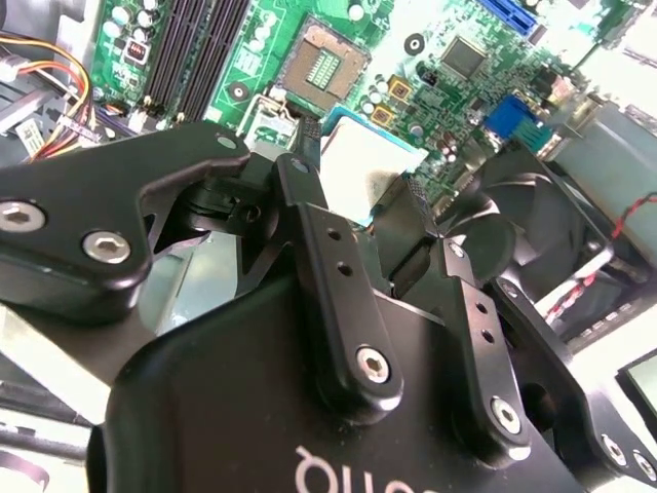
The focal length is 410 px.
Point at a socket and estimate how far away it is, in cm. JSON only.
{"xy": [323, 67], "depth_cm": 23.4}
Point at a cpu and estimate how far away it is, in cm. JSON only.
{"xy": [370, 155], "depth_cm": 14.9}
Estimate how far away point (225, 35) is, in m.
0.219
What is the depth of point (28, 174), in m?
0.069
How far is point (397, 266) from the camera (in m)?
0.138
